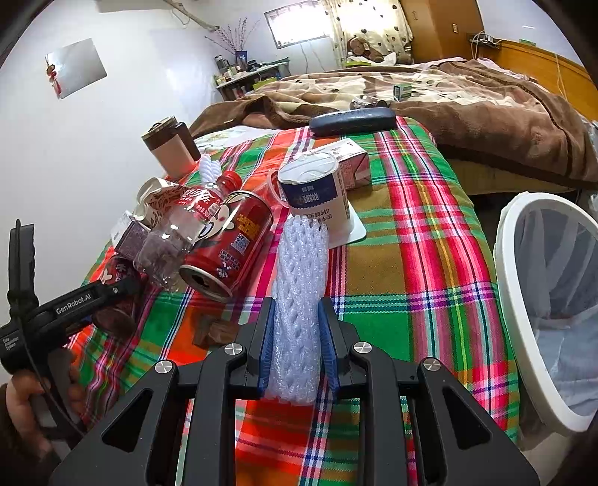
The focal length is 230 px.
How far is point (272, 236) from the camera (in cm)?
21.4
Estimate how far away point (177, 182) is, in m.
0.430
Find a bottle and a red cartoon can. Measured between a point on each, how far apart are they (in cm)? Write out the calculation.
Bottle: at (165, 248), depth ≈ 17.6 cm
Red cartoon can: at (219, 262), depth ≈ 15.2 cm
Offset in the image plane ≈ 5.9 cm
Depth offset = 17.6 − 15.2 = 2.4 cm
Straight-line distance = √(offset in the image plane² + depth offset²) = √(5.9² + 2.4²) = 6.4 cm
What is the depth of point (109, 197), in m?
0.985
